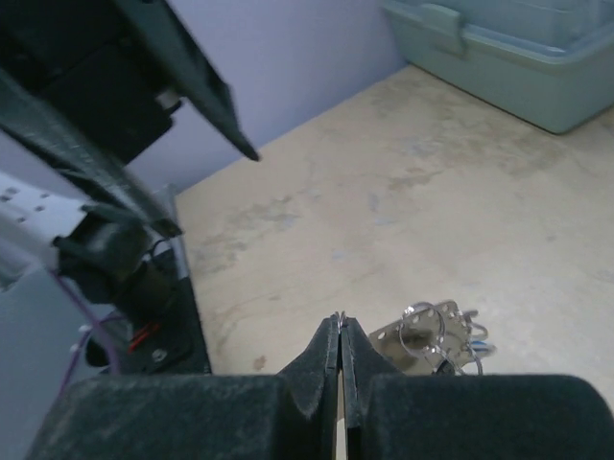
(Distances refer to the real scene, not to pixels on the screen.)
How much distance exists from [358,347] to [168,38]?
15.0cm

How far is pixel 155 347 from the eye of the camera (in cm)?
49.8

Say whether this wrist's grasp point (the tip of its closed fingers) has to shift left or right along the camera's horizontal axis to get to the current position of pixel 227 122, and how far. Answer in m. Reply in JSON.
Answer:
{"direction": "left", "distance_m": 0.045}

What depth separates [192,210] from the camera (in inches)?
27.81

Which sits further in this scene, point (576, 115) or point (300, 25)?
point (300, 25)

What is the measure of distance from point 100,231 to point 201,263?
16.5 cm

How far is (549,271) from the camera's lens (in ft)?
1.22

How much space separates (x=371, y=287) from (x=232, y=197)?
1.060ft

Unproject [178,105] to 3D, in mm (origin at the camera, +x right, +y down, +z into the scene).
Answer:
(-69, -67, 234)

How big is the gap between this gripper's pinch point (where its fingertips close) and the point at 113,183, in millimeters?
105

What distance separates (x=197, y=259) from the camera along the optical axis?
1.989ft

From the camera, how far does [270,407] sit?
0.03 meters

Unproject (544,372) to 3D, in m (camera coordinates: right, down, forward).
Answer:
(0.191, 0.115, 0.316)

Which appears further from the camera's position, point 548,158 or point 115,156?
point 548,158

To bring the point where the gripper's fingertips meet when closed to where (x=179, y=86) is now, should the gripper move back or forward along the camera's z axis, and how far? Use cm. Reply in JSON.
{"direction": "forward", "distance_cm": 3.2}

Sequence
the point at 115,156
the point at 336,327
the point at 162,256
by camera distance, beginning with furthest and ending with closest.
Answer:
the point at 162,256 → the point at 115,156 → the point at 336,327

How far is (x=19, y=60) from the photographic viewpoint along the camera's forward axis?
18.4cm

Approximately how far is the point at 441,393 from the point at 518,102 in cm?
57.7

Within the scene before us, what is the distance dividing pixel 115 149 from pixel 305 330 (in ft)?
0.92

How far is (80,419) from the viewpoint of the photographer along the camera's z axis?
0.03m

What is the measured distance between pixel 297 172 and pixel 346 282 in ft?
0.82

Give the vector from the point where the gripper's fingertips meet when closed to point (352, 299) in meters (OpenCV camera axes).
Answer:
(0.037, 0.047, 0.298)

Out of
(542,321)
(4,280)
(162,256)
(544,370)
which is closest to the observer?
(544,370)

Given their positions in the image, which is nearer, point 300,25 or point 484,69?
point 484,69

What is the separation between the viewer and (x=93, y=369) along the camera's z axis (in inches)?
20.34

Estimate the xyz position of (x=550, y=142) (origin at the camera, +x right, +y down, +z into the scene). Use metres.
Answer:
(0.300, -0.109, 0.488)

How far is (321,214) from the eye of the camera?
56.5 cm
